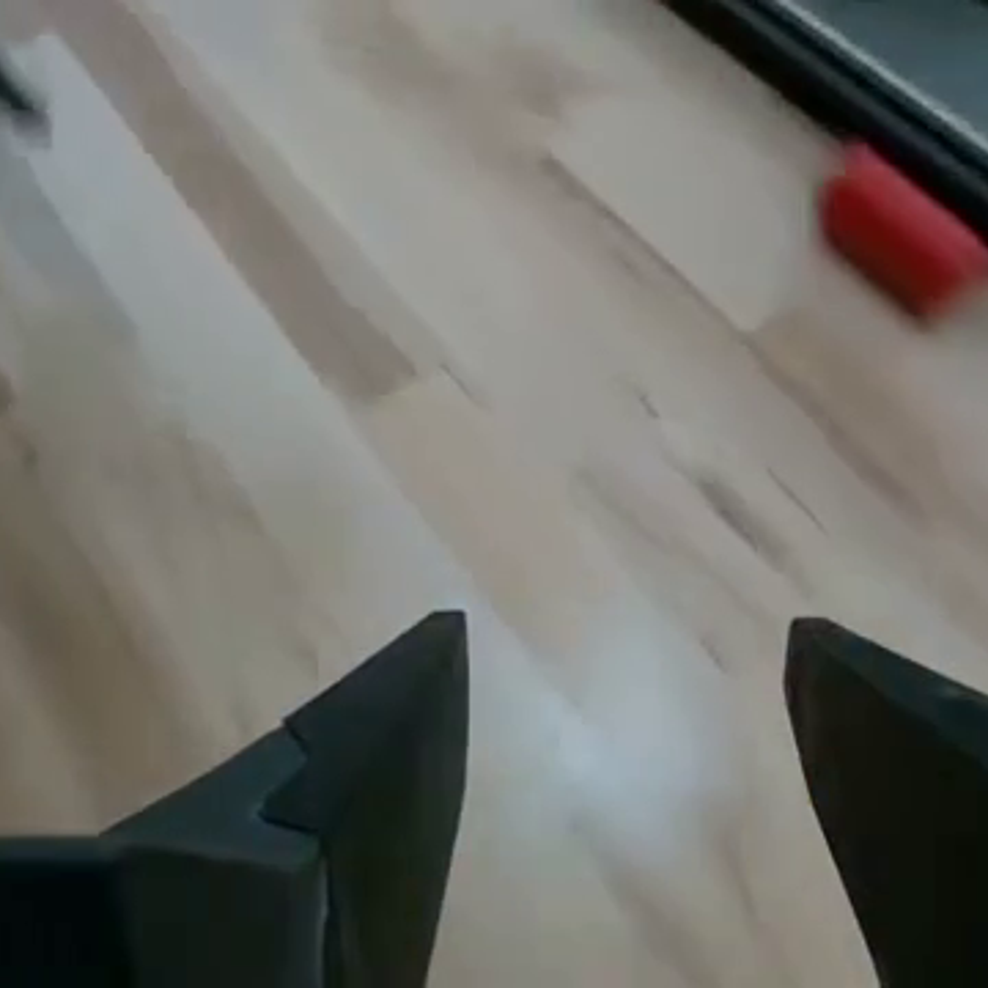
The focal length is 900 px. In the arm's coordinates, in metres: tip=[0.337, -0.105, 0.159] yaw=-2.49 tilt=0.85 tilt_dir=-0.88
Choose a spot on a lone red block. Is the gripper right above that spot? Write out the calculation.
Lone red block: pixel (907, 226)
Where the gripper would land: (613, 836)
Offset right in the image ≈ 0.110 m
Offset up in the image ≈ 0.203 m
Image right, in the arm's axes = (cos(yaw), sin(yaw)) = (cos(-2.49), sin(-2.49)) = (-0.795, -0.606)
Image up, in the arm's axes = (-sin(yaw), cos(yaw)) = (0.606, -0.795)
Move = offset right * image right + offset up * image up = 0.110 * (-0.795, -0.606) + 0.203 * (0.606, -0.795) = (0.036, -0.228) m
Goal = tip + move = (0.337, -0.105) + (0.036, -0.228) = (0.373, -0.333) m
Distance to move = sqrt(0.036^2 + (-0.228)^2) = 0.231 m
Lined up (within 0.02 m)? 0.231 >= 0.02, so no
